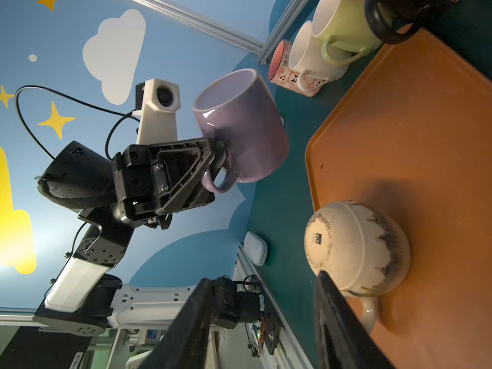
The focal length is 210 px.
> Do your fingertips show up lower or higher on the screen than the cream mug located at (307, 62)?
lower
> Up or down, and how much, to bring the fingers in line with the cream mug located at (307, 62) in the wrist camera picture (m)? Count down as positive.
-0.078
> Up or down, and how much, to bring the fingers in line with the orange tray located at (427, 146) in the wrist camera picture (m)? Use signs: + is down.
-0.003
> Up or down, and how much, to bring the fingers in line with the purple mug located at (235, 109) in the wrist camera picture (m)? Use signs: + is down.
-0.047
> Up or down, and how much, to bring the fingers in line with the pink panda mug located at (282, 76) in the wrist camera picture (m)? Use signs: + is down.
-0.051
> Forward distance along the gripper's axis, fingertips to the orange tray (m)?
0.152
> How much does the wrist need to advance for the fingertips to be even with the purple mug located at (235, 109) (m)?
0.131
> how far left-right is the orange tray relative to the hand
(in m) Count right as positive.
0.198
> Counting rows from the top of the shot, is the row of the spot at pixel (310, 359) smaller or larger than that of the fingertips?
larger
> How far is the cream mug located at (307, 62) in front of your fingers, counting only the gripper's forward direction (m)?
0.359
